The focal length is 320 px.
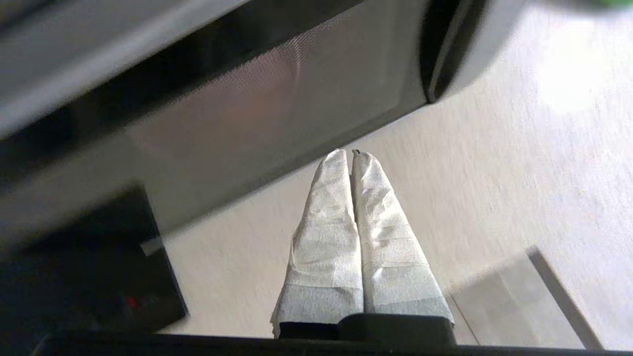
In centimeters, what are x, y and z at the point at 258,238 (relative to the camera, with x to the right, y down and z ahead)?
(-6.8, 6.7, 36.8)

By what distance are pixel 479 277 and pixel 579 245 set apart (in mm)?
109

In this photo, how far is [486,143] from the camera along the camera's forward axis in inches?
13.78

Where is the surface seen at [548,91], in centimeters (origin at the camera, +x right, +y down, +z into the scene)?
(25.7, -9.8, 35.0)

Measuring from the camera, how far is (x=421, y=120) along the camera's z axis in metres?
0.363

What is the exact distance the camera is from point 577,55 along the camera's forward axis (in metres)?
0.352

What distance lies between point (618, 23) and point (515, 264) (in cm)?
29.2

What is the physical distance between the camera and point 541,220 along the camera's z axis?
335mm

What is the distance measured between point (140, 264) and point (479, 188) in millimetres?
397

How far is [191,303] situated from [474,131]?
1.241ft

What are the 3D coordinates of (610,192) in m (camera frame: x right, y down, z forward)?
(0.310, 0.013, 0.332)

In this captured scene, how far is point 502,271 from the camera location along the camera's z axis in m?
0.331

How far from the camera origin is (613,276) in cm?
32.2

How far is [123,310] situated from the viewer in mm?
373

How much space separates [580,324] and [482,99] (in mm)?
255

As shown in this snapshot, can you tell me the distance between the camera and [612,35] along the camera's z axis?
1.151 ft

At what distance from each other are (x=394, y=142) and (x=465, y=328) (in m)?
0.210

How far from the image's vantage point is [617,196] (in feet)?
1.087
